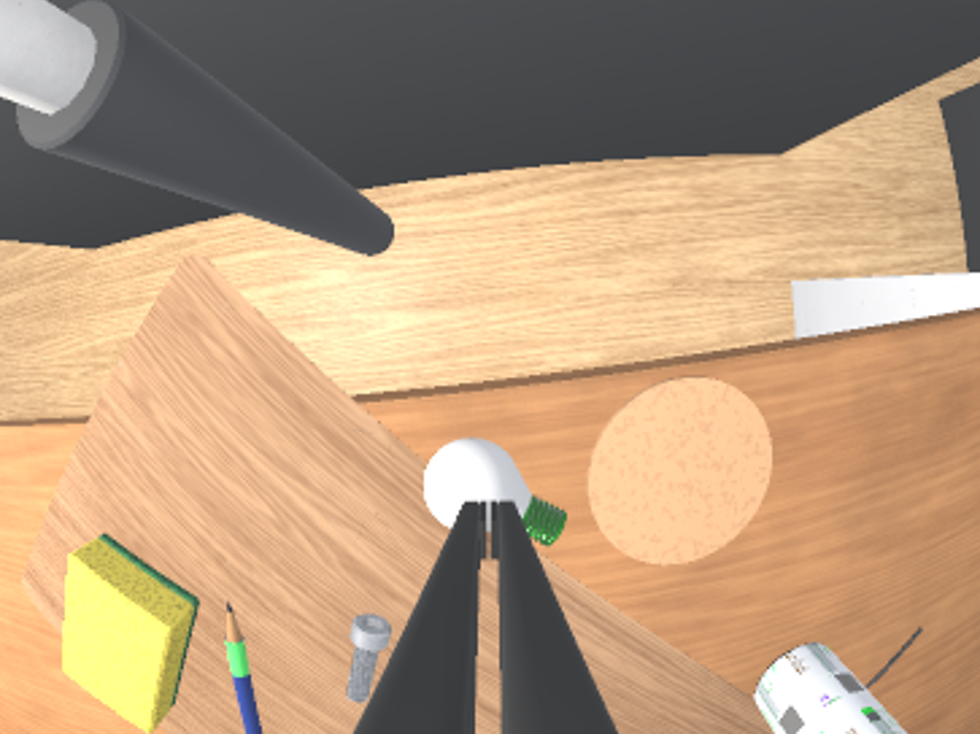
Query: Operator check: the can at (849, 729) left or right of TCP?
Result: From what I can see, right.
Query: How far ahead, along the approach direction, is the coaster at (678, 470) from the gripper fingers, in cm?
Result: Still 4.9 centimeters.
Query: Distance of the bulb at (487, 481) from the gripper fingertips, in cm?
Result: I estimate 2.0 centimeters.
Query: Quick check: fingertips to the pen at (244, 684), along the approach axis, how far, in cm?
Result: Around 4.5 centimeters forward.
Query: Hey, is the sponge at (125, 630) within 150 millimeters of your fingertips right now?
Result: no
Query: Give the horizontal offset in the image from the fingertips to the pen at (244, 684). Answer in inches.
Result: Looks like 5.2 inches to the left.
